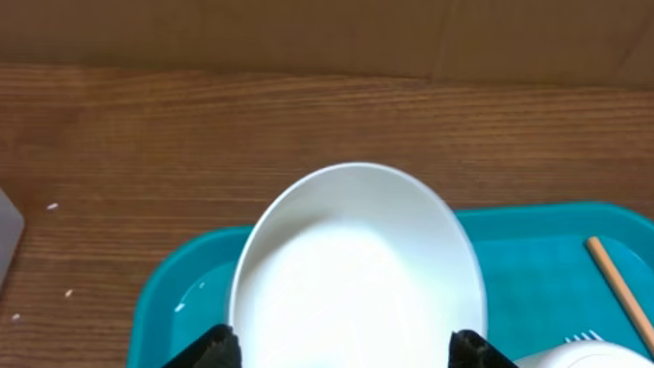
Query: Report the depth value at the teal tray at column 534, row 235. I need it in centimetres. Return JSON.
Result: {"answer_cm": 27.0}
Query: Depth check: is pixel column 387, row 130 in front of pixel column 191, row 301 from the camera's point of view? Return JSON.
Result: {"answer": false}
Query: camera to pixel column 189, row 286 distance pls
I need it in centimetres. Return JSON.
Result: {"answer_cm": 25.1}
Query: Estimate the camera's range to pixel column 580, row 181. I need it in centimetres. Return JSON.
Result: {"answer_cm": 30.2}
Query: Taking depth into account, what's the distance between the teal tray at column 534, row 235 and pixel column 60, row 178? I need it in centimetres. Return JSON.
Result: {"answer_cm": 30.2}
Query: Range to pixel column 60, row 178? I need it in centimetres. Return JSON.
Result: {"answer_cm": 30.1}
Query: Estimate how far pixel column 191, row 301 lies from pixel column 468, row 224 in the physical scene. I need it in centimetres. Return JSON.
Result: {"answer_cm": 16.3}
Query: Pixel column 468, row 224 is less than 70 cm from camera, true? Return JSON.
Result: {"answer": true}
